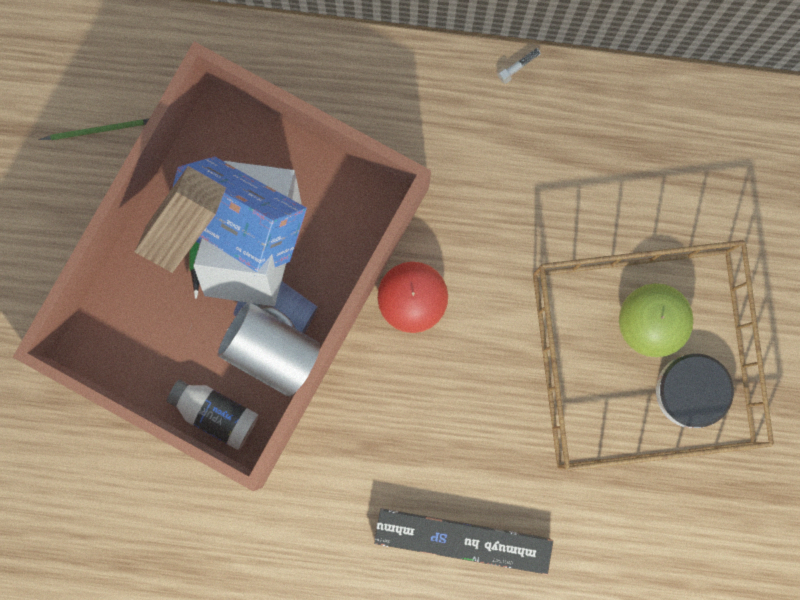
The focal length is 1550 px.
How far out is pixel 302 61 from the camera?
184.2 centimetres

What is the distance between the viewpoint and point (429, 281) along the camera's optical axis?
1749 mm

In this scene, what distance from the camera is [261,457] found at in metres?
1.681

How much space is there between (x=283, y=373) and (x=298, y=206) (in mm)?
184

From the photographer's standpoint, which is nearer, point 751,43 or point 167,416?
point 167,416

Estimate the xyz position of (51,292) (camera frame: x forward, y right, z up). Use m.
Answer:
(1.696, -0.380, 0.008)

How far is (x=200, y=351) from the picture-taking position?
1.808 metres

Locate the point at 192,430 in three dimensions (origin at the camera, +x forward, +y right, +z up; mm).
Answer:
(1800, -240, -151)

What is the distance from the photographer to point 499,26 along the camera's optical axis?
2.489 metres

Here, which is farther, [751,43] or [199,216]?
[751,43]

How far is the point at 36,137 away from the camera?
1833 mm

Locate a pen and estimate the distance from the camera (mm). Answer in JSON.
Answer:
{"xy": [96, 130], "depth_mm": 1827}

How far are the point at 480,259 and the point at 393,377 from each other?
0.563 feet

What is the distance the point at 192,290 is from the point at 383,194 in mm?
250

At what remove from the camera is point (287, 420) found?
168.5cm

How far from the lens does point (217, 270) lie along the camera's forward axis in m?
1.682

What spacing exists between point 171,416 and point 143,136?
32.8cm

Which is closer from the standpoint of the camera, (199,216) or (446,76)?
(199,216)
